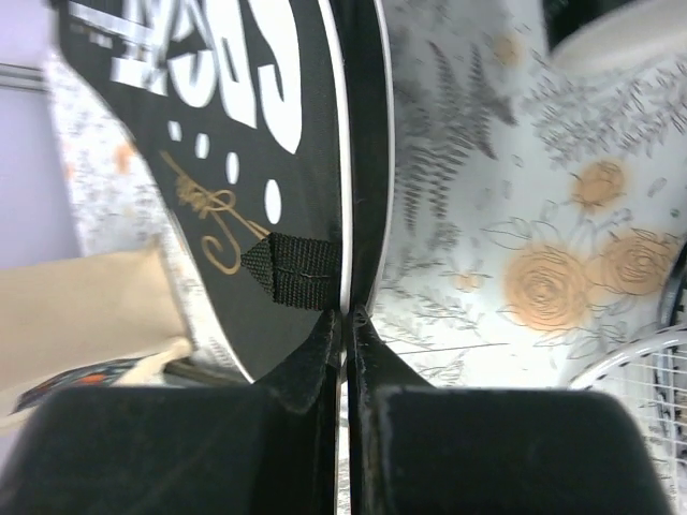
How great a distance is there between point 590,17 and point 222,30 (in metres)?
0.196

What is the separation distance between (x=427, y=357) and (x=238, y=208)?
15.4 centimetres

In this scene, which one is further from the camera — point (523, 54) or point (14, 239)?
point (14, 239)

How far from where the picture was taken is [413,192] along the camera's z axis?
25.7 centimetres

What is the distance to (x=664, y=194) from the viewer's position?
0.175 m

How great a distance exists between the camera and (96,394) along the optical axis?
0.110ft

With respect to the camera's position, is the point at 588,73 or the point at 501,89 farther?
the point at 501,89

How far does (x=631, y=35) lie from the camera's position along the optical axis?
17.6 centimetres

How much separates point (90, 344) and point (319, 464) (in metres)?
0.452

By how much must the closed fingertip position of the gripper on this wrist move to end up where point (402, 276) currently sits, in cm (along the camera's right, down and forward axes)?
(3.7, -1.0, 12.2)

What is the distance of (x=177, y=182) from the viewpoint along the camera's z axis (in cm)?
33.2

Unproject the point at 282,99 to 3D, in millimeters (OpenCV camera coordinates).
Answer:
(-34, -85, 219)

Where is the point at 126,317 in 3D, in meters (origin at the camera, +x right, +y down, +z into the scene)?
(-0.244, 0.061, 0.460)

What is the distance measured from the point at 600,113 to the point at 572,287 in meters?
0.081

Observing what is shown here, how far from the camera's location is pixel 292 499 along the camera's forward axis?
4.6 cm

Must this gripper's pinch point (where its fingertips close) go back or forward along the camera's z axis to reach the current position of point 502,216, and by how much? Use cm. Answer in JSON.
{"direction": "forward", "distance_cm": 7.3}

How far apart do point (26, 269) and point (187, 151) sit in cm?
23.2

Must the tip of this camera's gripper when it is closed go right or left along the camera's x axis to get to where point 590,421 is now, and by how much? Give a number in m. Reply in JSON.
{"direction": "right", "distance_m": 0.020}

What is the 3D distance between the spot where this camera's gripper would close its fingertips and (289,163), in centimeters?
11.0

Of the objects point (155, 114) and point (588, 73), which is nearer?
point (588, 73)

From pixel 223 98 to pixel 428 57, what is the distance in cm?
12.5

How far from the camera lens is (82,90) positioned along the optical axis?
1.988 feet

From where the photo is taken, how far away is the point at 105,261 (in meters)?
0.456

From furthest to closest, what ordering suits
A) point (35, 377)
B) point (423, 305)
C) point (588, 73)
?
point (35, 377)
point (423, 305)
point (588, 73)

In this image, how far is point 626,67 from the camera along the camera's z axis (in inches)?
7.00

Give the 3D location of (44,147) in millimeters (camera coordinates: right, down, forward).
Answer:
(-538, -203, 738)

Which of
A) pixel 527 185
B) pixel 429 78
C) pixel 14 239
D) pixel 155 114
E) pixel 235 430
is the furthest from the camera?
pixel 14 239
